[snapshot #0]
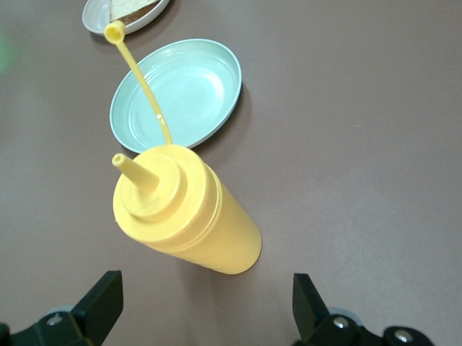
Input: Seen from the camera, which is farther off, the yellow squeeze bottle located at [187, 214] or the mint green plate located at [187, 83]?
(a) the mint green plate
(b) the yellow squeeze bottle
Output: (a)
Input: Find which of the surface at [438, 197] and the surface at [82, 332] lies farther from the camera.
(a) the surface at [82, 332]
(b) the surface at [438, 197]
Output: (b)
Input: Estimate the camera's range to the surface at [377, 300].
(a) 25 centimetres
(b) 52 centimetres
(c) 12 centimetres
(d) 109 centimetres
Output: (a)
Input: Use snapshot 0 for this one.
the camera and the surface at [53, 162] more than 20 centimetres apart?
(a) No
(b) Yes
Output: (b)
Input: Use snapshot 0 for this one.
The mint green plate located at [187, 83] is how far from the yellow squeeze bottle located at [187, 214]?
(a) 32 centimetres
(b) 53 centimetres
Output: (a)
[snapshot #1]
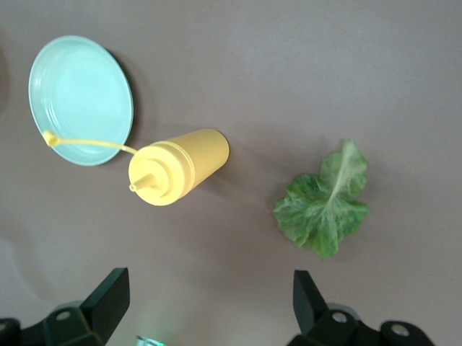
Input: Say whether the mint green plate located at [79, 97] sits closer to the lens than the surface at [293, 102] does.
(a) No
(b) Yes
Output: (a)
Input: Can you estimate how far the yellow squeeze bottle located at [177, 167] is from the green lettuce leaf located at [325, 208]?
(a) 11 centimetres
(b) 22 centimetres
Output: (b)
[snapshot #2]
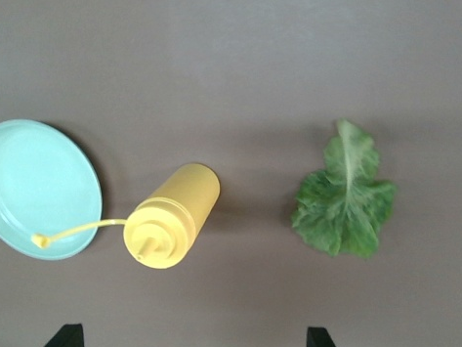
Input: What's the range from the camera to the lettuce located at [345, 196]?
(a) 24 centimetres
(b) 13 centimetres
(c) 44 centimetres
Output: (c)
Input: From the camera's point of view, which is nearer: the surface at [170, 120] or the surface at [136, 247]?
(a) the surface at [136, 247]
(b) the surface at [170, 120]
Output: (a)
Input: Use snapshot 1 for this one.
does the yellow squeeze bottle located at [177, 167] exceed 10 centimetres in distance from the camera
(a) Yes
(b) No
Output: (a)
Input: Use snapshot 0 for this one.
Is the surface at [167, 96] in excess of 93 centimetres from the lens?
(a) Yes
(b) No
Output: (b)
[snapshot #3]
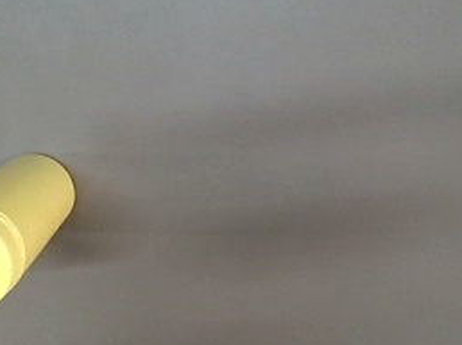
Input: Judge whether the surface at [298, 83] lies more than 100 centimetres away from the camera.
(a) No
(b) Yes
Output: (a)
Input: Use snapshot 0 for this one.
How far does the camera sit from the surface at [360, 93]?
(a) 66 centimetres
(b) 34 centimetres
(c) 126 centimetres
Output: (b)
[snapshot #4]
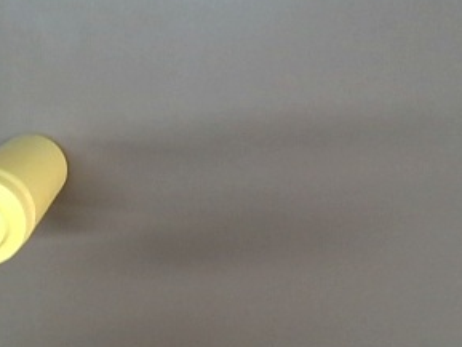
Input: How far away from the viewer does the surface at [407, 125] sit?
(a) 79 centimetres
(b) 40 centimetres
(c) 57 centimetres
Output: (c)
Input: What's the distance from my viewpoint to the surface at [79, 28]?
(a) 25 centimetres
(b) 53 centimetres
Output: (b)
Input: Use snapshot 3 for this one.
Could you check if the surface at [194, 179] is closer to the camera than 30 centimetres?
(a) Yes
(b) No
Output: (b)
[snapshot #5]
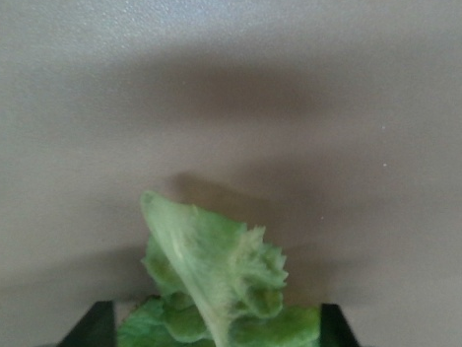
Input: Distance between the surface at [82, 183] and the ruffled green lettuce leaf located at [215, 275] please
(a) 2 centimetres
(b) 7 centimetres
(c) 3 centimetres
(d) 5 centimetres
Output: (b)
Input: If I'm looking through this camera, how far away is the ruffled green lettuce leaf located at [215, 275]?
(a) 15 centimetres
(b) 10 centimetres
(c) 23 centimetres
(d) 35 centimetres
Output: (a)
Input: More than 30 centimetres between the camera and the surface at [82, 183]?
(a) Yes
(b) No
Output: (b)
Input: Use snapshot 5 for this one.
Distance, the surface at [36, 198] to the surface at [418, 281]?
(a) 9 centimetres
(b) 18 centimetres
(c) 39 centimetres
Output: (b)
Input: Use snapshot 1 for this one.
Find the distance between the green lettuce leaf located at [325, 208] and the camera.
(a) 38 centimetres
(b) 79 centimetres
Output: (a)
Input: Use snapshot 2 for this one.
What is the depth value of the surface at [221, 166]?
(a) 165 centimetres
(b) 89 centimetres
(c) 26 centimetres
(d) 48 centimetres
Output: (d)
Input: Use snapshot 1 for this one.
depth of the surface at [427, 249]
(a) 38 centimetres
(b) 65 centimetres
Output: (a)
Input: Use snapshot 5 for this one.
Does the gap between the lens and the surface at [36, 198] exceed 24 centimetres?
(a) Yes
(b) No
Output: (b)
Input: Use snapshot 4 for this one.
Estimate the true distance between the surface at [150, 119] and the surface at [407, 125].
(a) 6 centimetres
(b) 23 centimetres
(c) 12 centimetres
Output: (b)
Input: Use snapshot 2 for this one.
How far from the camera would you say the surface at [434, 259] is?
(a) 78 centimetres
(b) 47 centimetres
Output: (b)
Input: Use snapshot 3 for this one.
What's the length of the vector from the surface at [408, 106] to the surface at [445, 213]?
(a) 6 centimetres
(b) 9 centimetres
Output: (b)
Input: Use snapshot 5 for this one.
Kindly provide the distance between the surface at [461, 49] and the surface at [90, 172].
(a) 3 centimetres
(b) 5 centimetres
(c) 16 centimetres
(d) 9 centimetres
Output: (c)
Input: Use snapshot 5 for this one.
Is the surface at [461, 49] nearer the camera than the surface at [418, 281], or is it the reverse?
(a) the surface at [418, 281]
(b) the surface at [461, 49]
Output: (b)
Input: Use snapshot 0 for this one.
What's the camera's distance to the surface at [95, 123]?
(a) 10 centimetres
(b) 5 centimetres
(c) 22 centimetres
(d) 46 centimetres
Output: (d)
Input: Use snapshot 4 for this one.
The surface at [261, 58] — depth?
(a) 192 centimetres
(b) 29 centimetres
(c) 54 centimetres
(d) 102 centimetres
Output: (c)
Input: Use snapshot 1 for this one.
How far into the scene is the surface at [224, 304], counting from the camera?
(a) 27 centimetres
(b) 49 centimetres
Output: (b)
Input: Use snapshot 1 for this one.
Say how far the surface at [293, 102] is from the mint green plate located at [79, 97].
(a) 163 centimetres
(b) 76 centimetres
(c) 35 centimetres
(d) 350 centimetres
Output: (c)
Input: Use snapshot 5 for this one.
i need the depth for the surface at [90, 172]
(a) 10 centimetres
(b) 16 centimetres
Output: (b)
